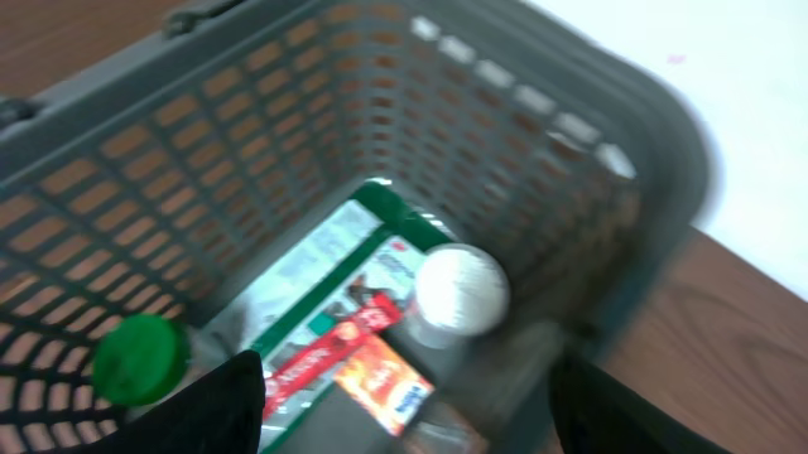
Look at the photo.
Operator: in this photo, which way does the orange packet have to slide to end up at the grey basket seen at (183, 157): right or left?
Robot: Left
Operator: With an aperture of 0.035 m, is the gripper too narrow for the orange packet? True or false?
Robot: True
Operator: Which direction in the image, down or up, should the grey basket seen at (183, 157) be moved toward the orange packet?
Robot: Down
